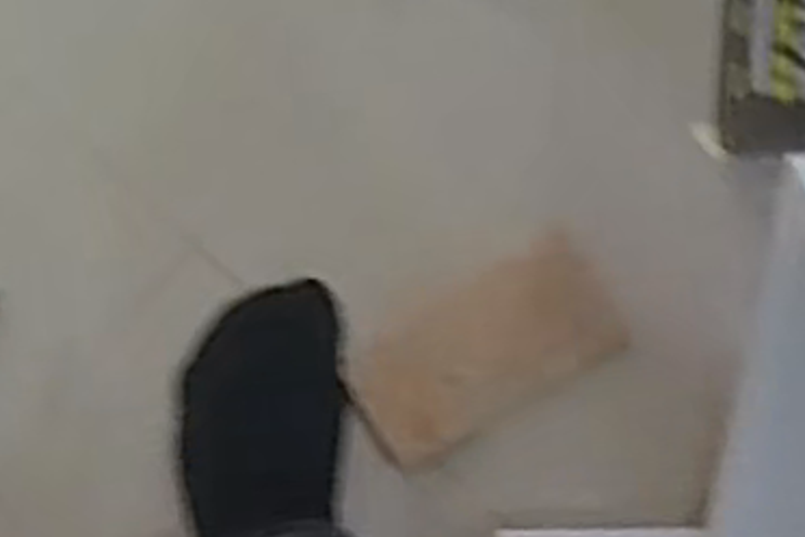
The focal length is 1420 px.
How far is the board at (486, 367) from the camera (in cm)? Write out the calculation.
Edges: (362, 425), (605, 281)
Physical span ≈ 15.0 cm
Span in the image = √((605 - 362)² + (425 - 281)²) = 282 px
Depth = focal length · physical span / span in the image = 1420 · 15.0 / 282 = 75.5 cm
